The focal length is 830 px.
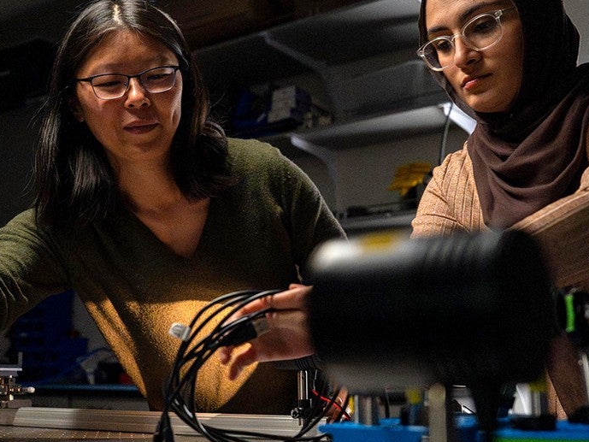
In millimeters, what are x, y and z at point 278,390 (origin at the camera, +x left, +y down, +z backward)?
(27, 269, -1332)

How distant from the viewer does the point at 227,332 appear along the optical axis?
665mm

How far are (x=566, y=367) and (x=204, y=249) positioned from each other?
59 centimetres

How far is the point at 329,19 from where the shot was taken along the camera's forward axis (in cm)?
288

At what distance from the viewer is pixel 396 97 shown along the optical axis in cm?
280

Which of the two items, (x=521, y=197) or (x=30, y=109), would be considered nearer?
(x=521, y=197)

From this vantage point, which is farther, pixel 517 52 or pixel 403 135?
pixel 403 135

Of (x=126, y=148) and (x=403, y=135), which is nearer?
(x=126, y=148)

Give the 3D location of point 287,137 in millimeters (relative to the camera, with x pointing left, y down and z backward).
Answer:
(27, -306, -3039)

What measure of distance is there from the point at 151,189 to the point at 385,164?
1813 mm

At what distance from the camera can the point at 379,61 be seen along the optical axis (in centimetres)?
319

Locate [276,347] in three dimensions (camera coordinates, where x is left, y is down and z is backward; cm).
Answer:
(2, 11, -76)

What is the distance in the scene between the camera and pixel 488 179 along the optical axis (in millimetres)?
1124

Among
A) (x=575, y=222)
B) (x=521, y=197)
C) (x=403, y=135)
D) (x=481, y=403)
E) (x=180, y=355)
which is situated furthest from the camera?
(x=403, y=135)

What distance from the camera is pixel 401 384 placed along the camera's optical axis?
0.45m

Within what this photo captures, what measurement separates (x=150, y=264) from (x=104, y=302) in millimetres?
100

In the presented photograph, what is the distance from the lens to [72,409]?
1263mm

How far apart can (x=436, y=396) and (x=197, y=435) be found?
61 centimetres

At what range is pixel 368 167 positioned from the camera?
3143 mm

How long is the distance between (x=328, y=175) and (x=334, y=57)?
0.46 metres

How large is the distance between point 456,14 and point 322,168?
2.24 metres

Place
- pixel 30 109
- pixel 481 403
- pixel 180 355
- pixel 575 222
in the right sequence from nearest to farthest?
pixel 481 403
pixel 180 355
pixel 575 222
pixel 30 109

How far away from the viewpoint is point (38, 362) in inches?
150
